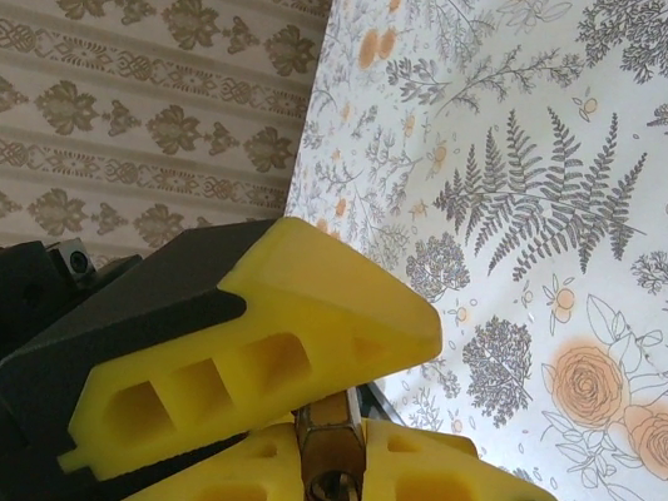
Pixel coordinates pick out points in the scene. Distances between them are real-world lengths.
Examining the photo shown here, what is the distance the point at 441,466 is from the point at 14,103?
2.309 ft

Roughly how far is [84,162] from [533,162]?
584 millimetres

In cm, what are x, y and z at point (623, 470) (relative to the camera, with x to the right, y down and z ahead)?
(12.8, 9.7, 21.3)

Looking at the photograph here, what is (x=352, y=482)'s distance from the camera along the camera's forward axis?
0.077 m

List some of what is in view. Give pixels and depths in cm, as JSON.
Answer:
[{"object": "brass padlock", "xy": [328, 441], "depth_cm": 7.8}]

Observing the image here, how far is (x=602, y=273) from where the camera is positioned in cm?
23.6

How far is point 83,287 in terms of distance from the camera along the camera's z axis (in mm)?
117

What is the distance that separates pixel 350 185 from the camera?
0.503m

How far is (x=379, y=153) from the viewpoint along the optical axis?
1.491 ft

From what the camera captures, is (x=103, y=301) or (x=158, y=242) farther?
(x=158, y=242)

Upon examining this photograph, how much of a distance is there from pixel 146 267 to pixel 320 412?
45 mm

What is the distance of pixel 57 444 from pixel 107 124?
65.5cm

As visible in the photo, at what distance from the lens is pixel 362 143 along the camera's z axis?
0.487 meters

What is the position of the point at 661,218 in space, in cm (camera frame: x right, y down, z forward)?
(14.2, -1.4, 21.4)

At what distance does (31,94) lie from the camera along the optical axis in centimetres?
60.3

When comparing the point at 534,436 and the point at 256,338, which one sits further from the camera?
the point at 534,436

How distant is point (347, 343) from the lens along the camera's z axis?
8.0 centimetres

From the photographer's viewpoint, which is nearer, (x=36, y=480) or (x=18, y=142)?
(x=36, y=480)
